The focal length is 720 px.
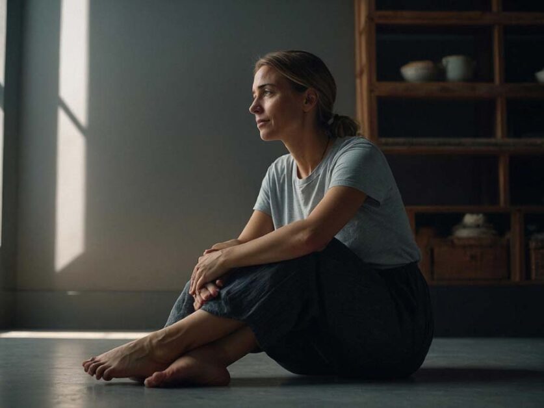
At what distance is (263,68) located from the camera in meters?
2.01

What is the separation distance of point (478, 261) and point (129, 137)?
6.88 feet

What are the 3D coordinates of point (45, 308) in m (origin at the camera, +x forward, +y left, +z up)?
(4.11, 1.29, -0.60)

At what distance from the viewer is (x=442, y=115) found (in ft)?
13.6

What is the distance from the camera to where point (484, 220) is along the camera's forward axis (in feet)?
12.3

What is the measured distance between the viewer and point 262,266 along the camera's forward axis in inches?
67.0

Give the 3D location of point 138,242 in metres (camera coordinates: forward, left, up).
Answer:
(4.18, 0.78, -0.22)

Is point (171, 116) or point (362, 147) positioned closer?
point (362, 147)

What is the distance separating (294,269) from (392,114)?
2.66 meters

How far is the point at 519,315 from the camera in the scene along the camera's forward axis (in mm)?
3723

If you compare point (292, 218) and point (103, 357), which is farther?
point (292, 218)

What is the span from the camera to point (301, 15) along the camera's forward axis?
429 centimetres

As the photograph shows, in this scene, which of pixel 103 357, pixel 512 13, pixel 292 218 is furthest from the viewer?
pixel 512 13

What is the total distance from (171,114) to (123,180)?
1.60ft

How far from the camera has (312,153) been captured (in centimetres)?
198

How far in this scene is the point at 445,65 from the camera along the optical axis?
388 cm

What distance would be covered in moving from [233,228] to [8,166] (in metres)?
1.33

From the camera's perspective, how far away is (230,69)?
4.27m

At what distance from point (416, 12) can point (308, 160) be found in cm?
211

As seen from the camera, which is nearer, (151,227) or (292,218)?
(292,218)

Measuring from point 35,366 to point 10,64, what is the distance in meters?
2.44

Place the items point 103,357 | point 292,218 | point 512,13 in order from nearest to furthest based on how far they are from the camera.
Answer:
1. point 103,357
2. point 292,218
3. point 512,13

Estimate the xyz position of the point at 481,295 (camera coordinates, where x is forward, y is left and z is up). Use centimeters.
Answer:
(371, -109, -48)
